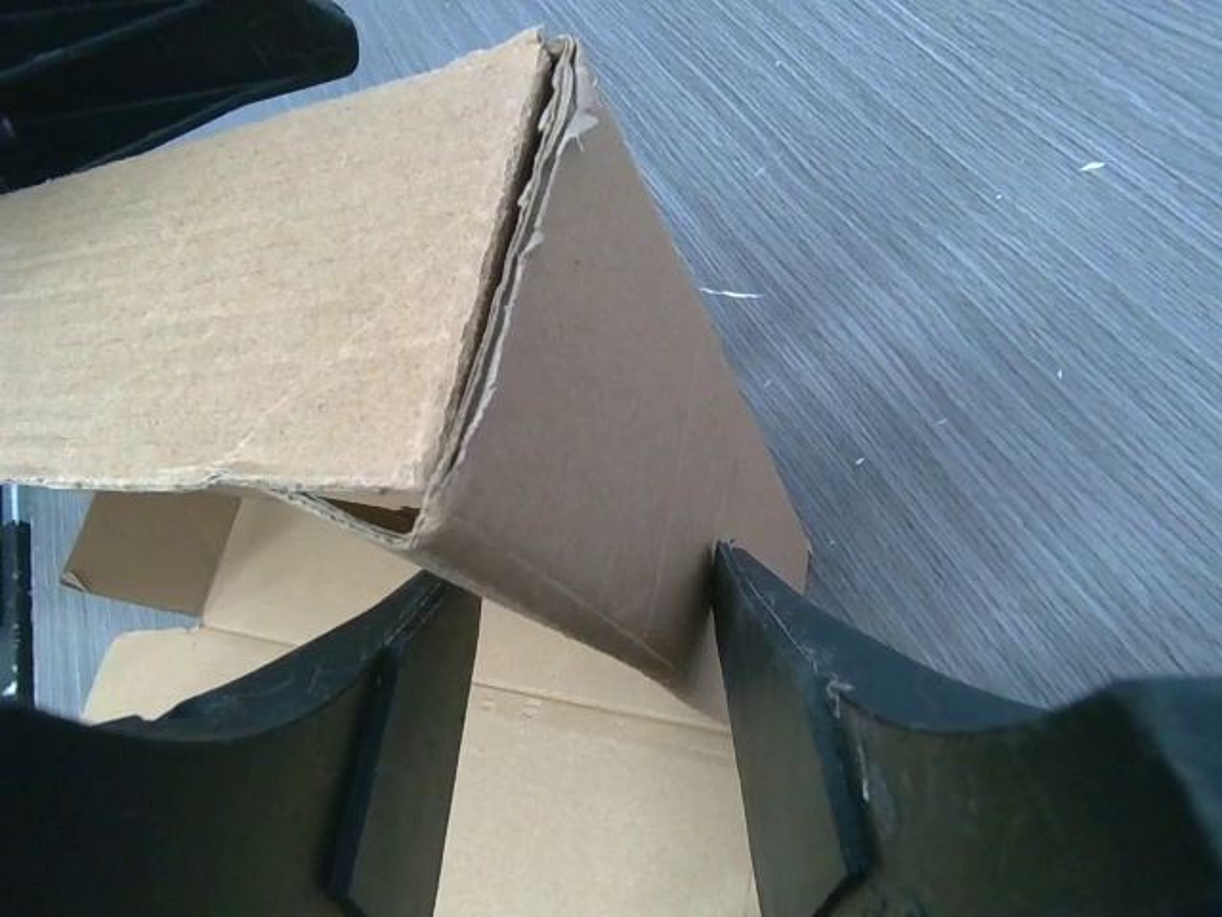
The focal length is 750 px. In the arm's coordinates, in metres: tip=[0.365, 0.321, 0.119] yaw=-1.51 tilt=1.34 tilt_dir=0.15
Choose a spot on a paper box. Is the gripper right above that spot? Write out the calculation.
Paper box: at (401, 310)
Where the gripper would land: (589, 556)
Offset right in the picture ~ 0.008 m, ignoring height (the point only appears left of the landing spot because of the viewpoint)
Offset up in the picture ~ 0.003 m
Picture right, in the arm's axes = (cos(yaw), sin(yaw)) = (cos(-1.51), sin(-1.51)) = (0.061, -0.998)
Picture up, in the arm's axes = (-sin(yaw), cos(yaw)) = (0.998, 0.061)
Move = offset right * picture right + offset up * picture up = 0.008 * (0.061, -0.998) + 0.003 * (0.998, 0.061) = (0.003, -0.008) m
New position = tip + move = (0.365, 0.321) + (0.003, -0.008) = (0.368, 0.313) m
Length of the move = sqrt(0.003**2 + (-0.008)**2) = 0.009 m
Lined up (within 0.02 m)? 0.009 < 0.02, so yes
